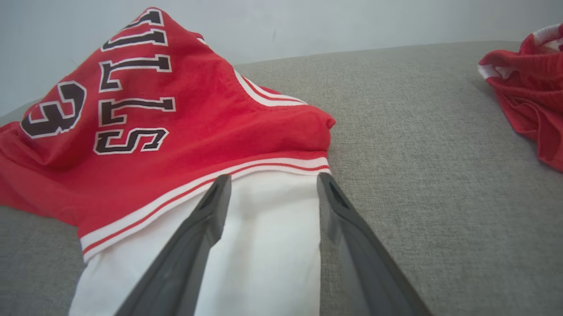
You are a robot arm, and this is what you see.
1. Pick the farther one: pixel (477, 272) or pixel (163, 48). Reply in plain English.
That would be pixel (163, 48).
2. Could you work out the distance between pixel (163, 48) and pixel (360, 42)? Reply in plain English.
I get 43.7 centimeters.
3. Of the two, pixel (144, 20) and pixel (376, 93), which is closest to the camera? Reply in plain English.
Going with pixel (144, 20).
4. Pick the farther one: pixel (360, 42) or pixel (447, 238). Reply in plain English.
Pixel (360, 42) is further.
